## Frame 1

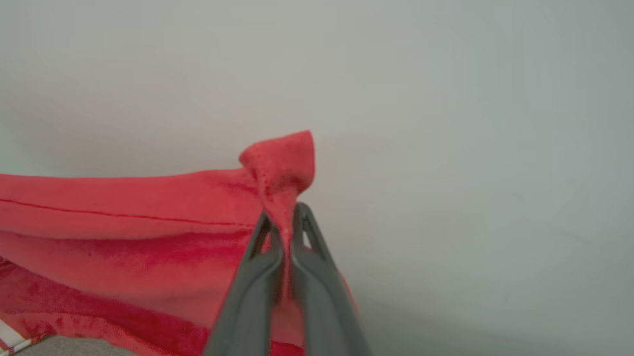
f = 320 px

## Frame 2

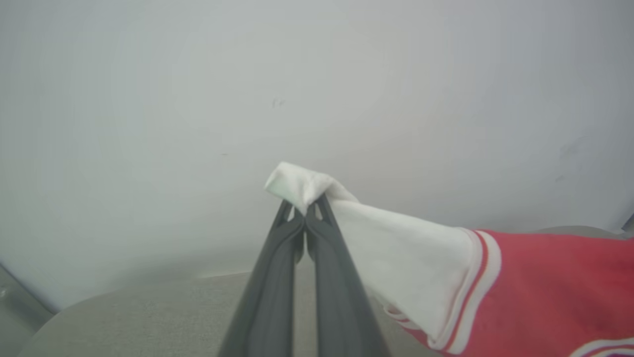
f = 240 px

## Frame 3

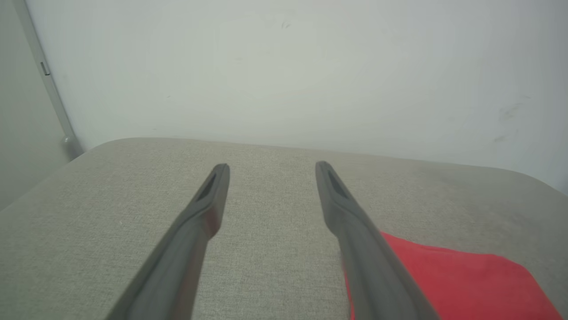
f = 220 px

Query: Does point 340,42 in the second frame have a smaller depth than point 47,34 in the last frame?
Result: Yes
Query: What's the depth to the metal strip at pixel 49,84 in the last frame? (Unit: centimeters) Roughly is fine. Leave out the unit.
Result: 60
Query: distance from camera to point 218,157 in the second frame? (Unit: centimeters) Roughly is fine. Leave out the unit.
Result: 46
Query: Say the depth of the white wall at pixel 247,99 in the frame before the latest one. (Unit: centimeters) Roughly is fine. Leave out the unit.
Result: 42
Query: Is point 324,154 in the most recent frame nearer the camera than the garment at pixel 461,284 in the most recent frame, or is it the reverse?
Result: garment at pixel 461,284 in the most recent frame
